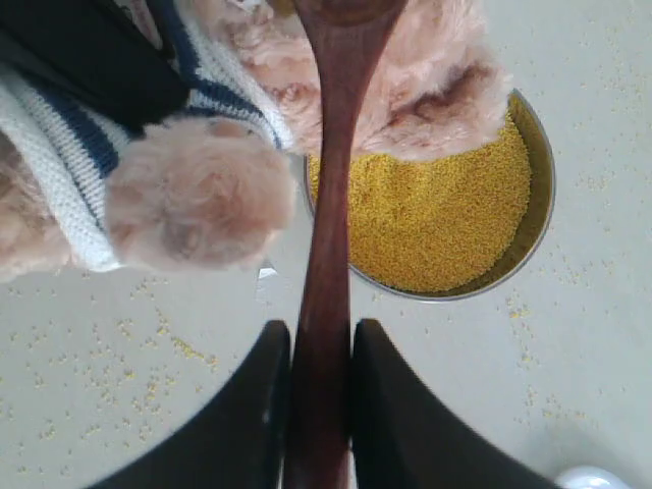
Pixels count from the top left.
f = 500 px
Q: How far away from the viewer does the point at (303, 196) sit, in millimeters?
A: 324 millimeters
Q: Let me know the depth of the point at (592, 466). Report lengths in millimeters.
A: 319 millimeters
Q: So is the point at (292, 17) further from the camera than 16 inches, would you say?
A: no
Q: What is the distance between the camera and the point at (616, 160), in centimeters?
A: 35.7 centimeters
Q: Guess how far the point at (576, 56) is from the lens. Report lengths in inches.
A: 14.4 inches
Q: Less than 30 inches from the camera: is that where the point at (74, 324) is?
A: yes
